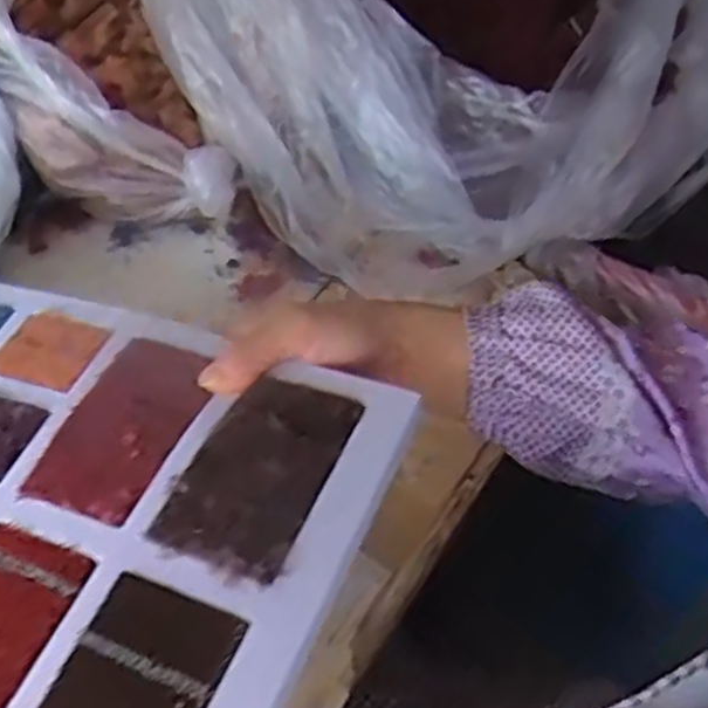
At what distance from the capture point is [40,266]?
0.64 m

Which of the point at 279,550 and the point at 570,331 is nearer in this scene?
the point at 279,550

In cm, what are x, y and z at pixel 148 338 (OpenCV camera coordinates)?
(-9.8, -0.7, 41.2)

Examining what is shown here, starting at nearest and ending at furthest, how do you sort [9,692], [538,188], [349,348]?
[9,692] < [349,348] < [538,188]

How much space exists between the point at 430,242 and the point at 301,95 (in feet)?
0.44

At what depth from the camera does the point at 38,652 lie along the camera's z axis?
0.32 m

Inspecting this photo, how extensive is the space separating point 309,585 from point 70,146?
400mm

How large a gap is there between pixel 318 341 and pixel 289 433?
4.8 cm

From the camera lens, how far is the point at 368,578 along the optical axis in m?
0.49

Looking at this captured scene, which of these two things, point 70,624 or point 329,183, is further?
point 329,183

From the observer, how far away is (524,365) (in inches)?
16.59

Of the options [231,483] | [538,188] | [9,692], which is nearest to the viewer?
[9,692]

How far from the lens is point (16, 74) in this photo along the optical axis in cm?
58.2

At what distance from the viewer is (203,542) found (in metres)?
0.33

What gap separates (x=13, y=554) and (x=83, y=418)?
0.06 metres

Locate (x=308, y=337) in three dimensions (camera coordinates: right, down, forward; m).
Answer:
(-0.020, -0.008, 0.390)

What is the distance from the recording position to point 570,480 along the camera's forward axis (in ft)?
1.50

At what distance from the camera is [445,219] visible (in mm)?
581

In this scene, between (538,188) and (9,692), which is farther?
(538,188)

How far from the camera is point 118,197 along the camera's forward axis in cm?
63.0

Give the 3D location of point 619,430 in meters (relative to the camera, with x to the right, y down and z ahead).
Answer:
(0.118, 0.033, 0.413)

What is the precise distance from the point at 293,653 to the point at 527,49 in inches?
20.26

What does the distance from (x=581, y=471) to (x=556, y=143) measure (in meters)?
0.22
